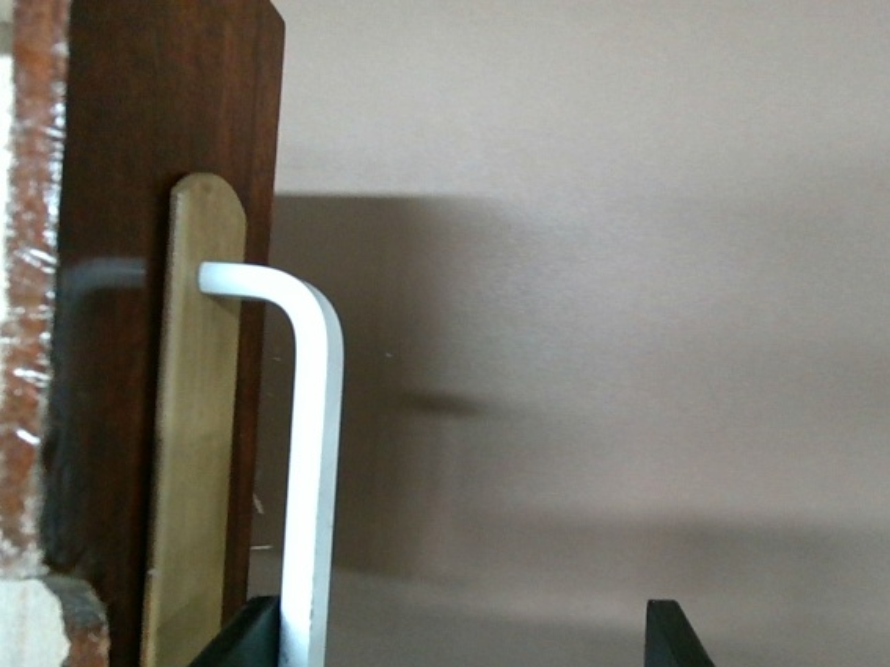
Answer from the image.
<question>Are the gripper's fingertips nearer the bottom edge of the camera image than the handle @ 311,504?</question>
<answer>yes</answer>
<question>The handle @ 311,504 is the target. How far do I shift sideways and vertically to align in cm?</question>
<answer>3.4 centimeters to the left, 3.7 centimeters up</answer>
